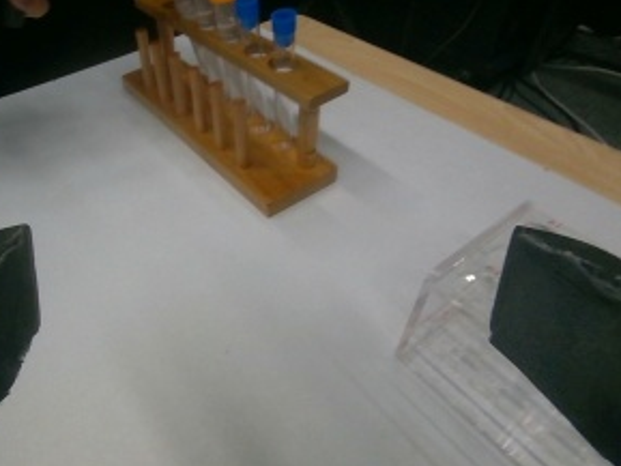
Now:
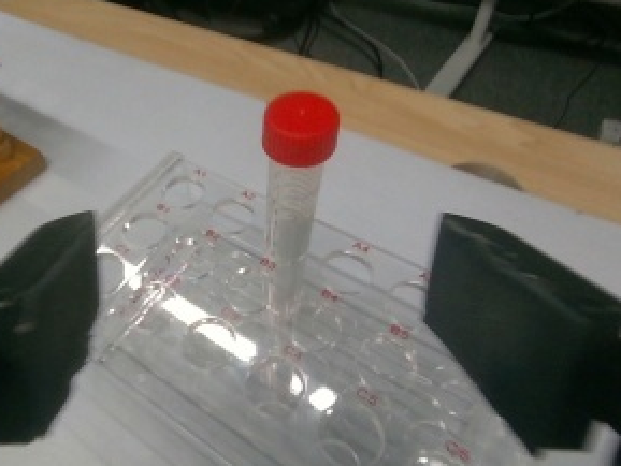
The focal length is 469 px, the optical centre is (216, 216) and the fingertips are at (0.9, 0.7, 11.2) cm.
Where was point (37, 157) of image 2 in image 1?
[334, 171]
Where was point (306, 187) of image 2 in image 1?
out of view
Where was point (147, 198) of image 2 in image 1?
[499, 237]
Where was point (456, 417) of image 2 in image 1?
out of view
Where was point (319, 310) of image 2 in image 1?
out of view
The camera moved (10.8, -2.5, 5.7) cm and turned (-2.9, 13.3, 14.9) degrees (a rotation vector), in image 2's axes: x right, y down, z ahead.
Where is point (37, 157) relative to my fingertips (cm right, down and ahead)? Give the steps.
In image 1: (334, 171)
Lens distortion: small
With the camera's turn undone = (334, 171) rotated by (2.9, -13.3, -14.9) degrees = (206, 134)
Disparity in x = 206 - 37 = 169 px
Pixels from centre = 206 - 216 = -10 px
Depth = (focal length * move right - pixels from centre * move ahead) / disparity = (469 * 10.8 - (-10) * 5.7) / 169 = (5065.2 - (-57)) / 169 = 5122.2 / 169 = 30.3 cm
Right of the camera = (x - centre x) * depth / focal length = (37 - 216) * 30.3 / 469 = -11.6 cm
Down from the camera = (y - centre y) * depth / focal length = (157 - 216) * 30.3 / 469 = -3.8 cm
Offset = (right, down, depth) - fingertips = (-11.6, -3.8, 30.3) - (0.9, 0.7, 11.2) = (-12.5, -4.5, 19.1) cm
Would the fingertips close on that exact spot? no
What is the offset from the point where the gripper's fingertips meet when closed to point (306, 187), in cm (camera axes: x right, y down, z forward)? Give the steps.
In image 1: out of view, so can't triangulate
Estimated depth: about 13.9 cm
Right of the camera = (x - centre x) * depth / focal length = (306 - 216) * 13.9 / 469 = 2.7 cm
Down from the camera = (y - centre y) * depth / focal length = (187 - 216) * 13.9 / 469 = -0.9 cm
Offset = (right, down, depth) - fingertips = (2.7, -0.9, 13.9) - (0.9, 0.7, 11.2) = (1.8, -1.6, 2.7) cm
Would the fingertips close on that exact spot? no
